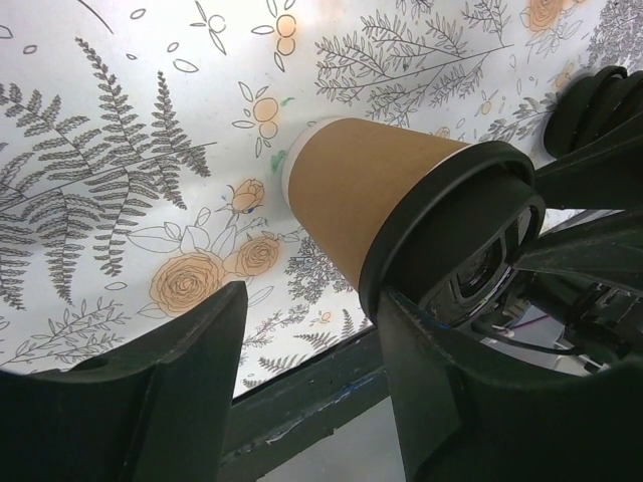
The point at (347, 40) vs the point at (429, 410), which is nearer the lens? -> point at (429, 410)
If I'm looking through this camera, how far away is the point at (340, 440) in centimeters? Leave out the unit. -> 41.7
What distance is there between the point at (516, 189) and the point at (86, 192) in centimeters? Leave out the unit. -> 16.5
